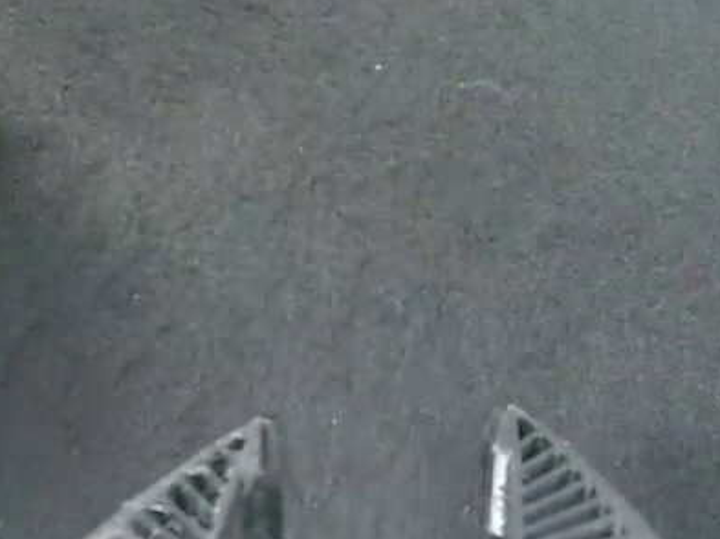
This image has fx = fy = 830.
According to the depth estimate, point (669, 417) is 20.7 centimeters from the camera.
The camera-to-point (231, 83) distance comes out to 26.1 centimeters.
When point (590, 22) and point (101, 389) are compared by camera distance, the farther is point (590, 22).
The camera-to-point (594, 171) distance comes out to 24.6 centimeters.
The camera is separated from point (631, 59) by 26.3 centimeters.
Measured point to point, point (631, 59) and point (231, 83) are 12.3 centimeters apart.
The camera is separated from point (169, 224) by 23.5 centimeters.
